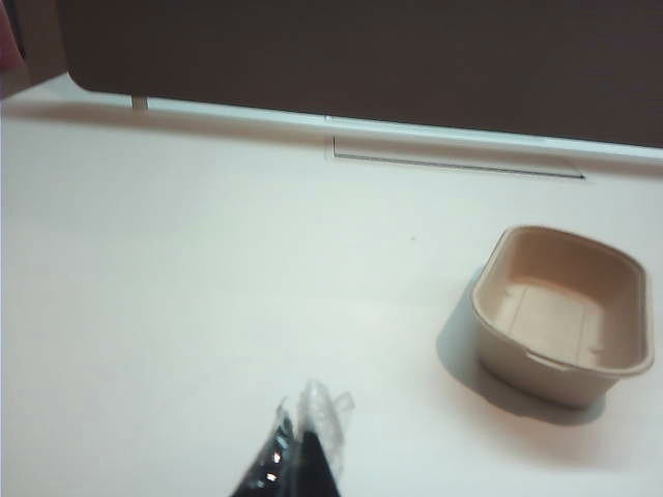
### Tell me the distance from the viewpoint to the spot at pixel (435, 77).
Estimated at 73 cm.

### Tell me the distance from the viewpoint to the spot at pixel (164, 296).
Estimated at 36 cm.

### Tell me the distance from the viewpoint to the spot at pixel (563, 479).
Estimated at 26 cm.

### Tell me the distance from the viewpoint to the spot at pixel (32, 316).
Estimated at 33 cm.

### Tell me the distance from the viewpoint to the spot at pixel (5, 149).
Estimated at 57 cm.

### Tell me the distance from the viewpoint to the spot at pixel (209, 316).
Estimated at 35 cm.

